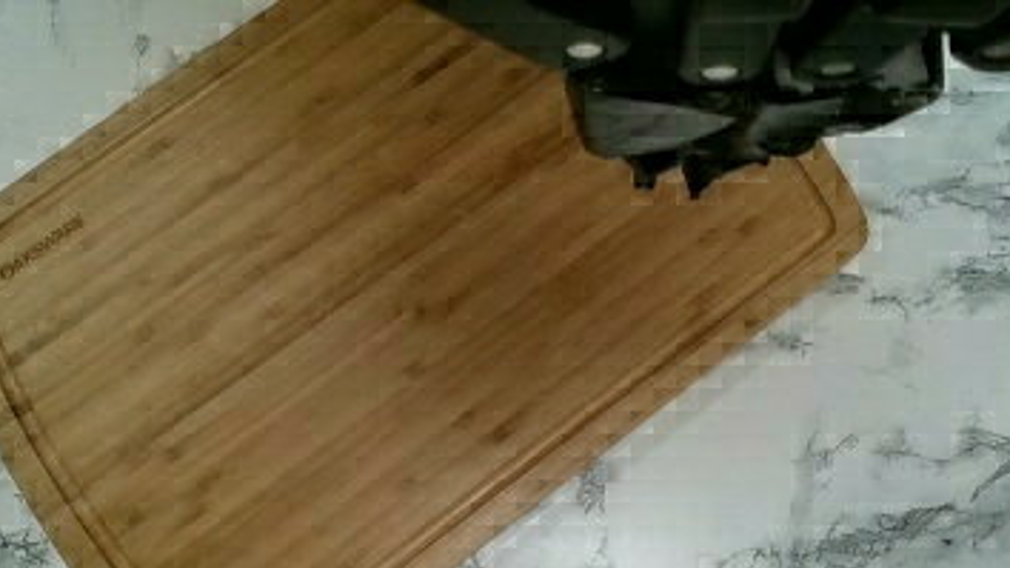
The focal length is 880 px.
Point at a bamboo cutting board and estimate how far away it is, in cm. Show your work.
Position in the image: (372, 329)
Opposite edges: (208, 53), (550, 492)
Size in pixels = √((550 - 208)² + (492 - 53)²) = 556 px
Actual size ≈ 29.4 cm
Distance = focal length × actual size / size in pixels = 880 × 29.4 / 556 = 46.5 cm
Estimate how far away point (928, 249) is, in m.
0.448
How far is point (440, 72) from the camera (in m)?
0.462
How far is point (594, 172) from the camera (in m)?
0.447
